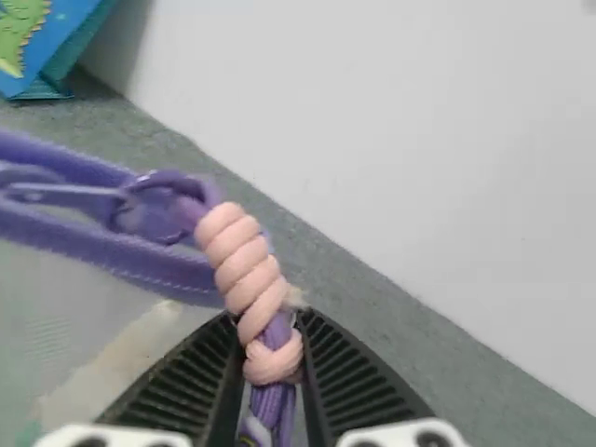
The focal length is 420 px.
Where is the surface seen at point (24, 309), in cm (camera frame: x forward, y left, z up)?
(29.4, 19.8, -6.0)

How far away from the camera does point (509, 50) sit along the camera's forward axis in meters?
0.383

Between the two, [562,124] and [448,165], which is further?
[448,165]

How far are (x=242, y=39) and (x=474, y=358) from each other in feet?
1.444

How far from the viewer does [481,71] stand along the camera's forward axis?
0.397m

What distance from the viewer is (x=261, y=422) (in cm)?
9.9

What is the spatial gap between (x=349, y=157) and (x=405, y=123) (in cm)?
7.3

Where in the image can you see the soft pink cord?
(244, 265)

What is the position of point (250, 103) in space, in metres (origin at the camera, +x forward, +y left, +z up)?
(0.502, 0.068, 0.144)

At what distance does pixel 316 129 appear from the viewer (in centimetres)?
48.4

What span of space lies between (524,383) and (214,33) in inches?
20.77

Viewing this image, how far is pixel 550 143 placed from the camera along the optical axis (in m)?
0.394

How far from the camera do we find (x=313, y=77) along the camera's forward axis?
462 millimetres

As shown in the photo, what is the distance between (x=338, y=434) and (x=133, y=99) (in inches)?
22.62

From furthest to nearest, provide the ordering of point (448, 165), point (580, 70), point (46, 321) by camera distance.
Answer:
point (448, 165)
point (580, 70)
point (46, 321)

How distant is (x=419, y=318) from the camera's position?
18.93 inches

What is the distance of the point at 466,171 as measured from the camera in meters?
0.434

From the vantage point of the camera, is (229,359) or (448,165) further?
(448,165)
